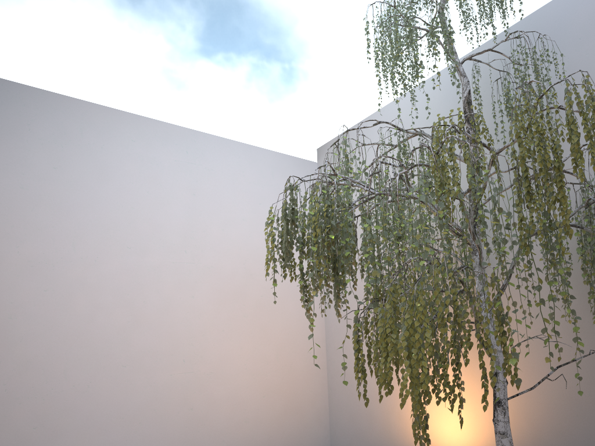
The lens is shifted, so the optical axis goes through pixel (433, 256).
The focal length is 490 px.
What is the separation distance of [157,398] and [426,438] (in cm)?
270

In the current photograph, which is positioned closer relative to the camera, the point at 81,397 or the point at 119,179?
the point at 81,397

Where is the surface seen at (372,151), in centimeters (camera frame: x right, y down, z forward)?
(-61, -98, 460)

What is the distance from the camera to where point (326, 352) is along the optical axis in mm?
4773

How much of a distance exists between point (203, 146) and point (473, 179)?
10.2ft

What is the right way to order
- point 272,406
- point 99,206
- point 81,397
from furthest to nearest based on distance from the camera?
point 272,406 > point 99,206 > point 81,397

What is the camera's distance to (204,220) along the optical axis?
4.16 meters

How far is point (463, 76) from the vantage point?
3.11 metres

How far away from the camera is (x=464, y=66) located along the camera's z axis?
154 inches

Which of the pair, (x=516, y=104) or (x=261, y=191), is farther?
(x=261, y=191)

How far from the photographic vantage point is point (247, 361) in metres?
4.17

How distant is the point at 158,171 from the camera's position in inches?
156

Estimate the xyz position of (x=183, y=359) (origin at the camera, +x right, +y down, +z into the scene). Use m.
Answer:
(-1.94, 0.80, 3.80)

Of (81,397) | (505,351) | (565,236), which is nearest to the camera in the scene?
(505,351)

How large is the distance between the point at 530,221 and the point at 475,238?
2.42 feet

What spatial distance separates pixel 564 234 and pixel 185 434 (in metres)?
3.12

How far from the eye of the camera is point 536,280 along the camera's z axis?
329 cm

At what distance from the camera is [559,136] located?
215 cm

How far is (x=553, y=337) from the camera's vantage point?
3.16 metres

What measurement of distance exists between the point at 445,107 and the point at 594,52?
4.19 ft

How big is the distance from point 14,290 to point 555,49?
152 inches

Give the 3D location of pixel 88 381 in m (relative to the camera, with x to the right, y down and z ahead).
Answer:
(-2.34, 0.85, 3.32)
